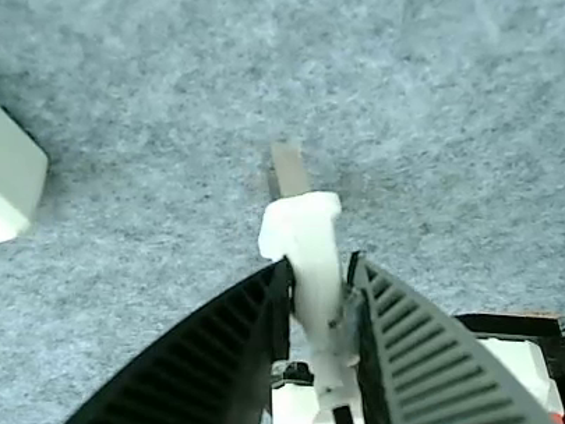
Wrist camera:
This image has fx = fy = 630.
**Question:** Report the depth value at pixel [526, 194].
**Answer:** around 0.148 m

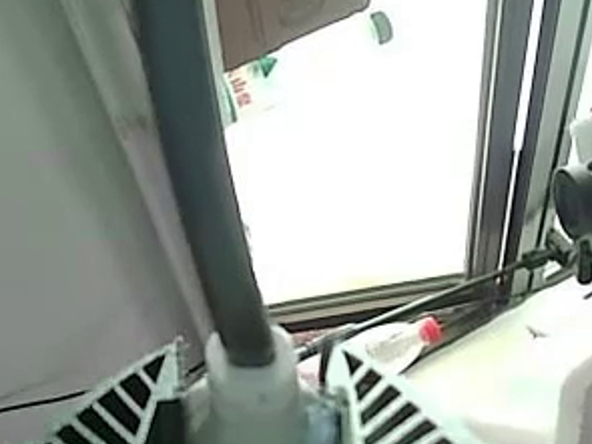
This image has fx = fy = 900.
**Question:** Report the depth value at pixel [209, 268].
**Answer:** around 0.110 m

